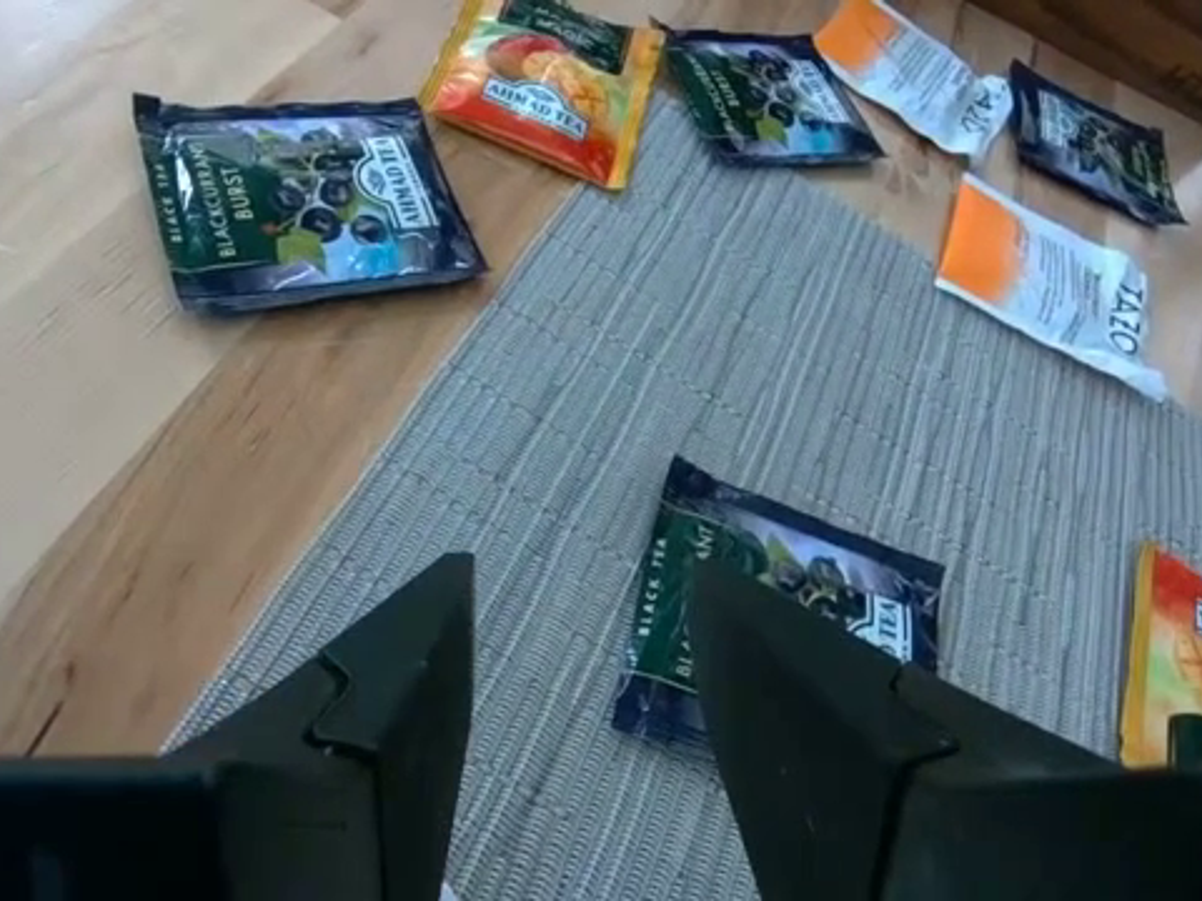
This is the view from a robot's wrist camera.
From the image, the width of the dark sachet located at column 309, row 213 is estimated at 7 cm.
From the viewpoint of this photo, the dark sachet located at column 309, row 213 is 20 cm away.
